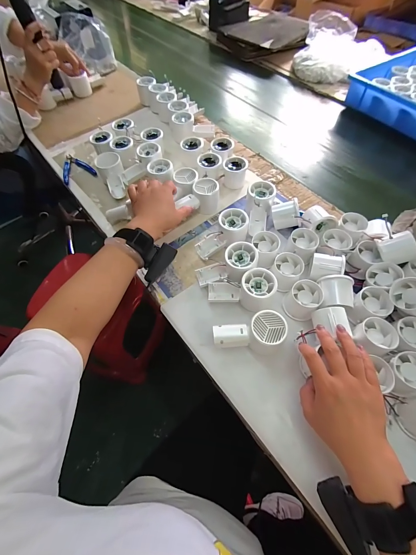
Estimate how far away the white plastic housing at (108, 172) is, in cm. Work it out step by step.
Edges: (104, 152), (120, 199)
True size across the line of sight ~ 11.9 cm
Size in the image = sqrt((120 - 104)**2 + (199 - 152)**2) = 50 px
Focal length ~ 250 px
Depth = focal length * true size / size in the image = 250 * 11.9 / 50 = 59.5 cm
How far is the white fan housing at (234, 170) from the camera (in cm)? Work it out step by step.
Edges: (234, 155), (234, 190)
True size across the line of sight ~ 8.0 cm
Size in the image = 190 - 155 = 35 px
Depth = focal length * true size / size in the image = 250 * 8.0 / 35 = 57.1 cm
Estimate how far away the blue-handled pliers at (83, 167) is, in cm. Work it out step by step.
Edges: (62, 173), (97, 173)
True size across the line of sight ~ 9.1 cm
Size in the image = 97 - 62 = 35 px
Depth = focal length * true size / size in the image = 250 * 9.1 / 35 = 65.0 cm
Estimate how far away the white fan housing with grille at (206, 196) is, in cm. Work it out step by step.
Edges: (206, 177), (206, 214)
True size across the line of sight ~ 8.2 cm
Size in the image = 214 - 177 = 37 px
Depth = focal length * true size / size in the image = 250 * 8.2 / 37 = 55.4 cm
